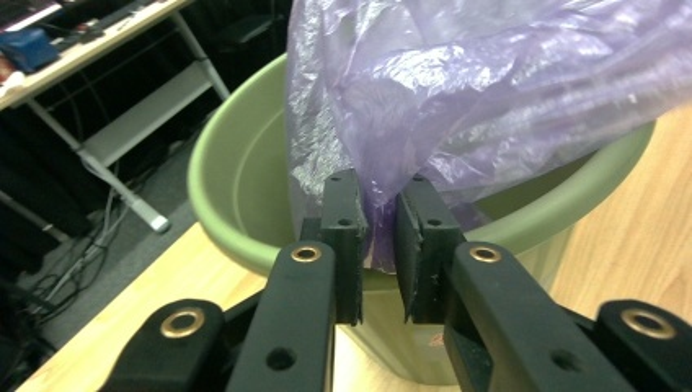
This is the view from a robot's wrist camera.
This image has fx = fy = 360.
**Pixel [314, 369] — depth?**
About 4.8 cm.

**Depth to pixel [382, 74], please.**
About 11.4 cm.

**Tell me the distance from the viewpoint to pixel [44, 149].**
About 159.4 cm.

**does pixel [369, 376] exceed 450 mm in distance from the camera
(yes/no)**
No.

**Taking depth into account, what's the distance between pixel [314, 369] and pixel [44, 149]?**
About 207.4 cm.

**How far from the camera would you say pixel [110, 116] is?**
About 175.5 cm.

